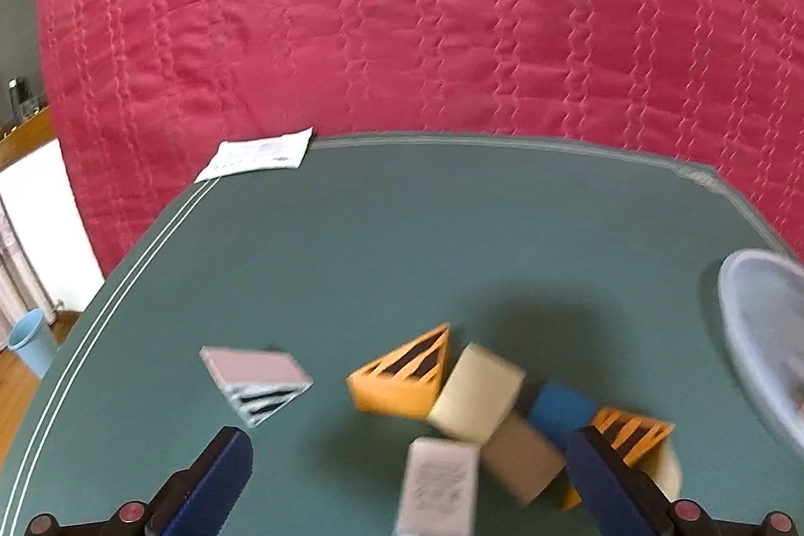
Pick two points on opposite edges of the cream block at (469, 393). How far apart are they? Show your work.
Actual size ≈ 3.1 cm
Opposite edges: (447, 381), (508, 414)
Size in pixels = sqrt((508 - 447)^2 + (414 - 381)^2) = 69 px
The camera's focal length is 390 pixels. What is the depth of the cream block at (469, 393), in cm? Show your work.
Depth = focal length * actual size / size in pixels = 390 * 3.1 / 69 = 17.5 cm
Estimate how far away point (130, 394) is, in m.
0.199
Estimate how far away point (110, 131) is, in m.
0.464
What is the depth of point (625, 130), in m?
0.452
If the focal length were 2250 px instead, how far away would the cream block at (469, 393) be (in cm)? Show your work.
Depth = focal length * actual size / size in pixels = 2250 * 3.1 / 69 = 101.1 cm
